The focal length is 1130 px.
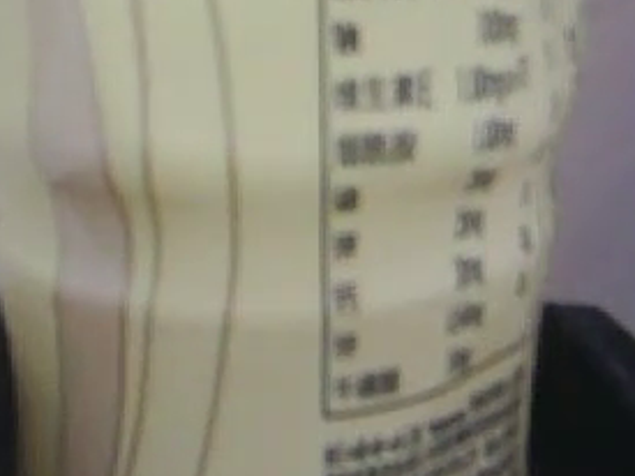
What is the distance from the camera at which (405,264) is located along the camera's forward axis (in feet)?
0.301

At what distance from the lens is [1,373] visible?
0.359 feet

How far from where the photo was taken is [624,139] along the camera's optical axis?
146mm

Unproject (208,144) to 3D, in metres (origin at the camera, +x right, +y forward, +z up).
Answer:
(-0.008, 0.086, 0.007)

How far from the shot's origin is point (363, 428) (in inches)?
3.75

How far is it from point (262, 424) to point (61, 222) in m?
0.023

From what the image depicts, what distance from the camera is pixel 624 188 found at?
5.86 inches

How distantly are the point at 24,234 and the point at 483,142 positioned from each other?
0.040m

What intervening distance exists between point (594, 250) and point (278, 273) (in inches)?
2.93

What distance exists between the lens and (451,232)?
9.2cm

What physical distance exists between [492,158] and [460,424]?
2.4 cm

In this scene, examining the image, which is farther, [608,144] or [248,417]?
[608,144]

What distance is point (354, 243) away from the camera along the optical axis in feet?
0.293

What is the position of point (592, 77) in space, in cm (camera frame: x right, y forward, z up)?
(3.5, 14.4, 2.0)

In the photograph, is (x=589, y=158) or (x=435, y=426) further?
(x=589, y=158)

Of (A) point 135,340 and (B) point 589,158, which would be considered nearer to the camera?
(A) point 135,340

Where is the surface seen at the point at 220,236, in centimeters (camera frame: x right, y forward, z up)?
(-0.8, 8.9, 0.0)

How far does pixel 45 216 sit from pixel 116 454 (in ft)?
0.068

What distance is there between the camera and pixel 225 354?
92 millimetres

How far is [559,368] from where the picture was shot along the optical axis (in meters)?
0.112

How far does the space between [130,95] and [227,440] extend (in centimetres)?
2.9
